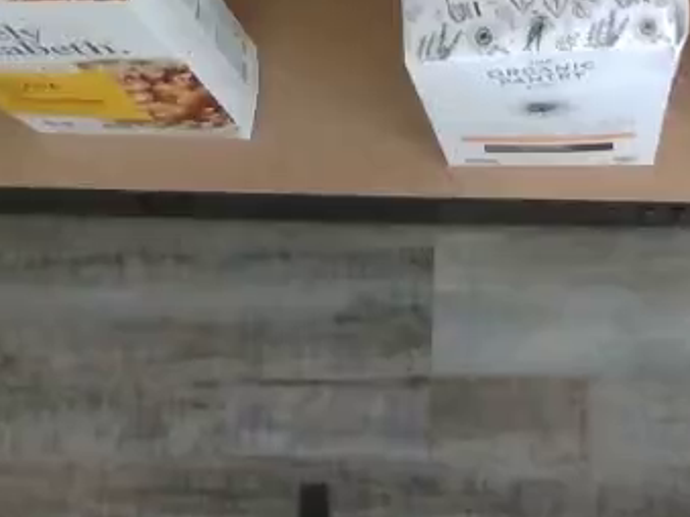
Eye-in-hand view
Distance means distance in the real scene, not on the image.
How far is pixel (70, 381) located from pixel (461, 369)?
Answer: 9.9 in
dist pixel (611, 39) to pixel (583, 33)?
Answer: 0.5 in
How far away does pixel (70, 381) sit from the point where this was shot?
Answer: 31.9 in
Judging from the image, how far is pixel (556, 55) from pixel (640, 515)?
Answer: 12.6 in
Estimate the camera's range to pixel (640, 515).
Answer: 28.5 in
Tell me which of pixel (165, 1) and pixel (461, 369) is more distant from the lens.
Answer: pixel (461, 369)
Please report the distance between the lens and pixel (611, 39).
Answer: 20.5 in
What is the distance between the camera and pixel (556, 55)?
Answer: 20.9 in
